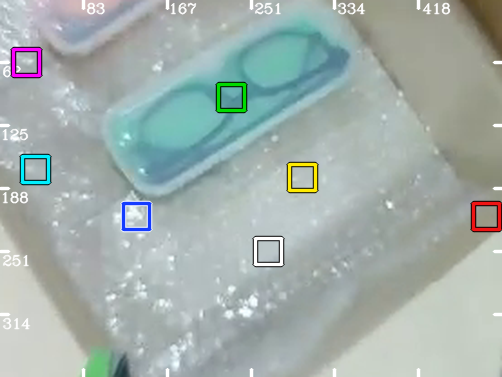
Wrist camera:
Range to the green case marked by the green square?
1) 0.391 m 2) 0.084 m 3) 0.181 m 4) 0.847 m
1) 0.391 m

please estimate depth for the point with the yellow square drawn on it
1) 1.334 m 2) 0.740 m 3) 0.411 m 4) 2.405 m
3) 0.411 m

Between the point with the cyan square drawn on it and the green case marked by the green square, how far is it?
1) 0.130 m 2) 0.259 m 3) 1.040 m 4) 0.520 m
1) 0.130 m

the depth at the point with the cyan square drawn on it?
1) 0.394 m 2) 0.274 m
1) 0.394 m

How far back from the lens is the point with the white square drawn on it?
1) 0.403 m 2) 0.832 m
1) 0.403 m

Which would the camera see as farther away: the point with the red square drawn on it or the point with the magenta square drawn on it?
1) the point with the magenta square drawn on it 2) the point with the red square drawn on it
1) the point with the magenta square drawn on it

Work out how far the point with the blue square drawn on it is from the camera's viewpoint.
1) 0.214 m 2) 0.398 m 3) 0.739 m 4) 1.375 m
2) 0.398 m

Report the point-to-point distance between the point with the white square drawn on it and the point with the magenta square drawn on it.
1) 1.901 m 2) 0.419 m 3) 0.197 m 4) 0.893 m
3) 0.197 m

